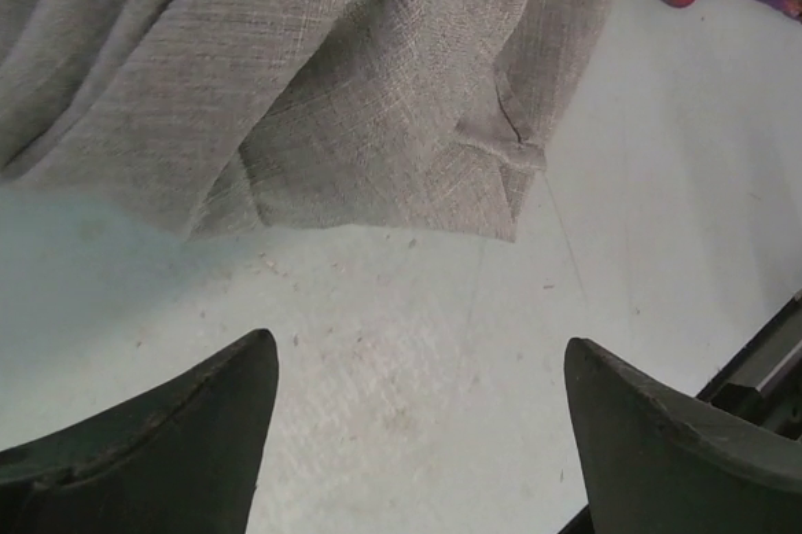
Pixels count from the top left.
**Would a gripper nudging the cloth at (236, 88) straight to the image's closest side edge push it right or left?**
left

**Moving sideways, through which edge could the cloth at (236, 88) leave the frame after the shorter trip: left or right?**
left

